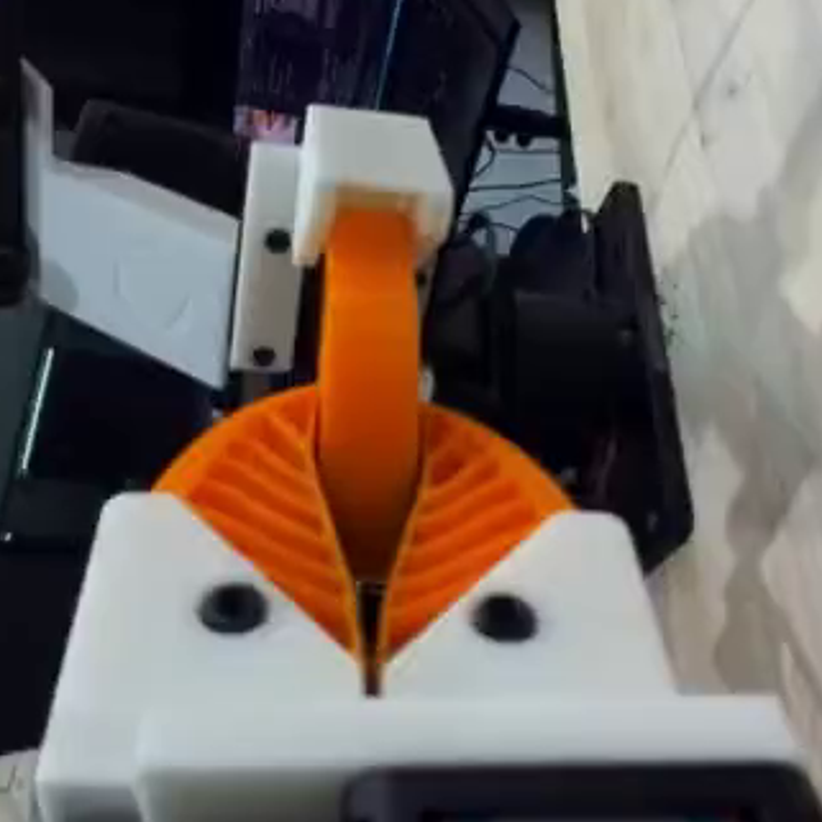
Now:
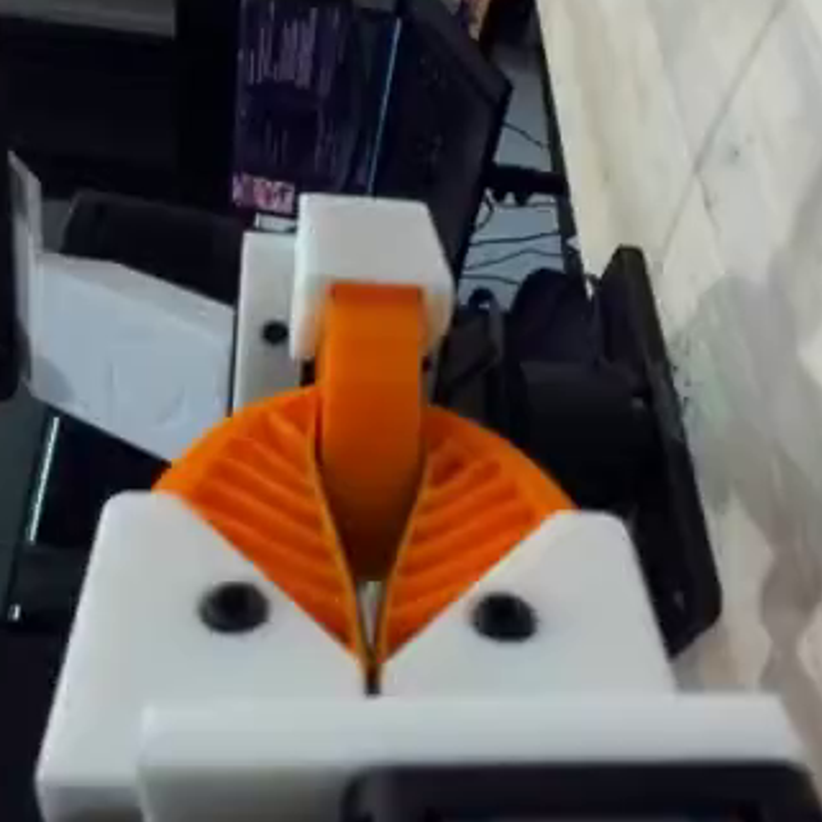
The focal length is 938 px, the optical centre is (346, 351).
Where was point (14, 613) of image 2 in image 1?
[5, 536]
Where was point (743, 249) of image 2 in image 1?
[734, 187]
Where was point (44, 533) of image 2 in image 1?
[36, 463]
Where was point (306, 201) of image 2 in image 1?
[313, 112]
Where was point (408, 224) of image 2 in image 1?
[412, 136]
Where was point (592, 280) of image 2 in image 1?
[588, 215]
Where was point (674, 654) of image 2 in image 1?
[646, 574]
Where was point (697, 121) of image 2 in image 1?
[698, 59]
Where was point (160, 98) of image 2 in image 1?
[162, 28]
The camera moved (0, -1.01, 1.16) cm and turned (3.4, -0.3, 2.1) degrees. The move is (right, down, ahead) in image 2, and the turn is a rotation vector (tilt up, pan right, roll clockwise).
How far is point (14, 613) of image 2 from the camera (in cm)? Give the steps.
Match in image 1: (5, 536)
Lens distortion: small
With the camera's turn undone = (5, 536) rotated by (-3.4, 0.3, -2.1) degrees = (14, 607)
Shift in y = 607 − 613 = -6 px, too small to triangulate
Estimated depth ≈ 273.7 cm
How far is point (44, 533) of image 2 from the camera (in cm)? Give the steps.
Match in image 1: (36, 463)
Lens distortion: small
With the camera's turn undone = (36, 463) rotated by (-3.4, 0.3, -2.1) degrees = (44, 531)
Shift in y = 531 − 533 = -2 px, too small to triangulate
Estimated depth ≈ 289.1 cm
